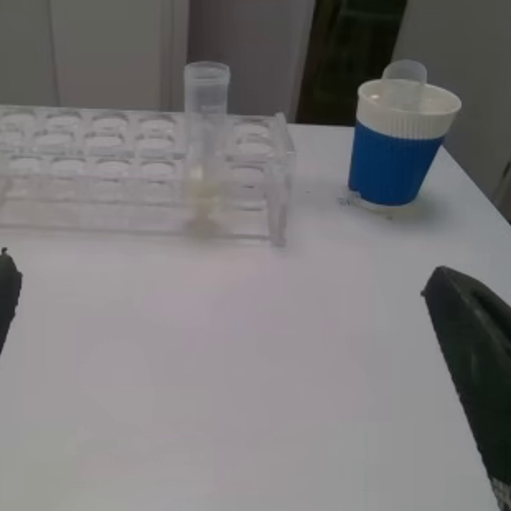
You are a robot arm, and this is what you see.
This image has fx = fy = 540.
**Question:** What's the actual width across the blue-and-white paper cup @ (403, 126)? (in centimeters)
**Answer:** Approx. 6.2cm

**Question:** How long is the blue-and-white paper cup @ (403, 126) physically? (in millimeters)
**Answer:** Approx. 98mm

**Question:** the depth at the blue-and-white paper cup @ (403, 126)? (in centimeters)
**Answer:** Approx. 40.4cm

